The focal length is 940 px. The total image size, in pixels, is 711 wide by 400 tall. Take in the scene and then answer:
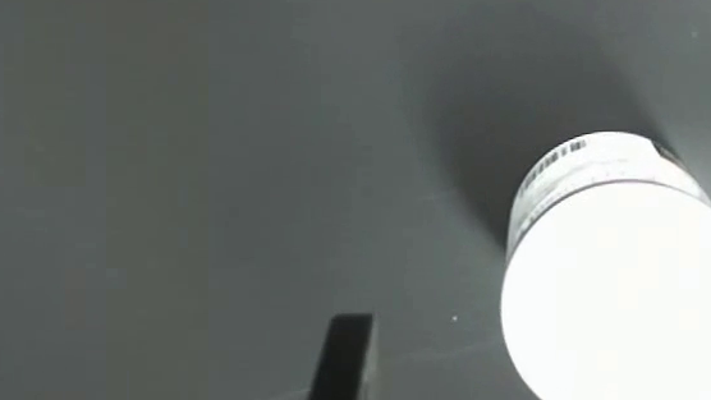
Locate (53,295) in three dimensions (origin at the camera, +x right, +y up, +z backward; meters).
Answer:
(-0.095, -0.031, -0.309)

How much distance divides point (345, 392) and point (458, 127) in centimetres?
15.5

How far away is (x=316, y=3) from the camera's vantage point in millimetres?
271

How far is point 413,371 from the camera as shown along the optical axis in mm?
293

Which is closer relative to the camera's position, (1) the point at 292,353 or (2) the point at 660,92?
(2) the point at 660,92

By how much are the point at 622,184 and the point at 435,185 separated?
8.0cm

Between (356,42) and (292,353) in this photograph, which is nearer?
(356,42)

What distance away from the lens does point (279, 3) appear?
0.273 meters

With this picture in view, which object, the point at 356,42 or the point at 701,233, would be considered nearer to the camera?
the point at 701,233

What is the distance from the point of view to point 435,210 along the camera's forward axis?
0.918 ft

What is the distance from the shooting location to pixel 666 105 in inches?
10.24

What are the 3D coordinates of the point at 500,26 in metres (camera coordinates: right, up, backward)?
(0.041, 0.049, -0.263)

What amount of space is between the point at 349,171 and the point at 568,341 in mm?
105

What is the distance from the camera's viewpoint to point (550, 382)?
7.69 inches

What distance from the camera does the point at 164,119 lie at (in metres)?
0.288

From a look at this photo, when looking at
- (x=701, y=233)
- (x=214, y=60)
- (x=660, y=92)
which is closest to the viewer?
(x=701, y=233)

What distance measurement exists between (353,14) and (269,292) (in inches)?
3.51

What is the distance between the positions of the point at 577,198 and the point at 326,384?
0.321ft

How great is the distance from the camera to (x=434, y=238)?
28.2 centimetres

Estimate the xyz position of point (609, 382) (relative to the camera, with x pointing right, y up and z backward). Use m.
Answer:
(0.053, -0.039, -0.192)

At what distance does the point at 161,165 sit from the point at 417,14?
0.090 meters

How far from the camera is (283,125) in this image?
0.282 m

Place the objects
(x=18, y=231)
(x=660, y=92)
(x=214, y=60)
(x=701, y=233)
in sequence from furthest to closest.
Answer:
(x=18, y=231)
(x=214, y=60)
(x=660, y=92)
(x=701, y=233)
